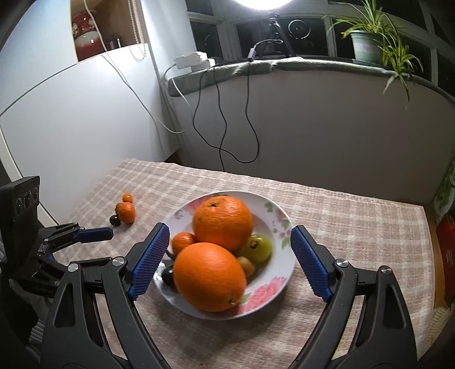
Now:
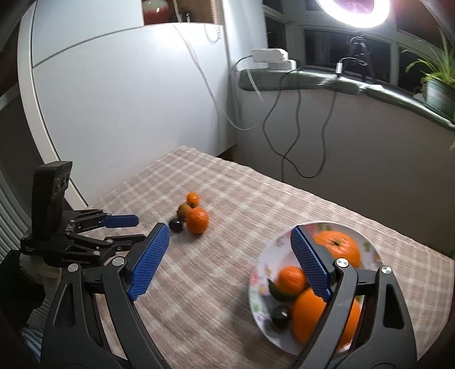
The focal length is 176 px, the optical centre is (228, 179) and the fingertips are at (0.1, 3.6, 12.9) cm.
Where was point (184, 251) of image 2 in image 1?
[120, 238]
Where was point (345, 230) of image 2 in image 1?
[242, 195]
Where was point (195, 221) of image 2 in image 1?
[122, 212]
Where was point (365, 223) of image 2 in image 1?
[281, 187]
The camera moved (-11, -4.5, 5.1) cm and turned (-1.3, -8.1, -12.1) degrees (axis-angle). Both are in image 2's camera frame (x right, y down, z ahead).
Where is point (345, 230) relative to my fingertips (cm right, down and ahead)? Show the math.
In image 1: (242, 195)
Lens distortion: too large to triangulate
Depth by eye ≈ 19.7 cm
Right of the camera ≈ 16.3 cm
Down from the camera ≈ 7.1 cm
From the fingertips = (right, down, depth) - fingertips = (16.3, 7.1, 19.7) - (0.1, 3.6, 12.9) = (16.2, 3.5, 6.8) cm
Would closing now pinch that exact spot? no
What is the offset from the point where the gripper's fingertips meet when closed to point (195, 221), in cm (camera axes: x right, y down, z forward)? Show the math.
In image 1: (122, 212)
Lens distortion: too large to triangulate
Depth by eye ≈ 24.9 cm
Right of the camera ≈ -4.8 cm
Down from the camera ≈ 6.2 cm
From the fingertips = (right, down, depth) - fingertips = (-4.8, 6.2, 24.9) - (0.1, 3.6, 12.9) = (-4.9, 2.6, 12.0) cm
Would closing now pinch that exact spot? no
